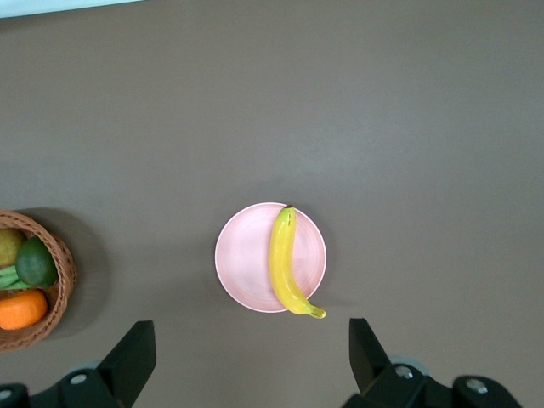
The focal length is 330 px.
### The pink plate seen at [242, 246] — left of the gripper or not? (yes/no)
Yes.

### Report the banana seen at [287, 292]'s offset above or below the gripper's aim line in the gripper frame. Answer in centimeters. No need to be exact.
Move 14 cm down.

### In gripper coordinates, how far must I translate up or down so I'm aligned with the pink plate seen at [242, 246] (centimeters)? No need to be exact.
The gripper should go 7 cm down.

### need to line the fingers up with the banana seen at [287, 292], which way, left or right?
right

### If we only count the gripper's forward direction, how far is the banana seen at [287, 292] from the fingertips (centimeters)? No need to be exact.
Something like 39 cm.

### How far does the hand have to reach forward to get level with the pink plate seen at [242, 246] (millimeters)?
That'd be 434 mm.

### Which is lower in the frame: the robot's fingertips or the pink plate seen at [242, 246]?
The robot's fingertips are lower in the frame.

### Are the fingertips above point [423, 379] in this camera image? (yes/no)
Yes.

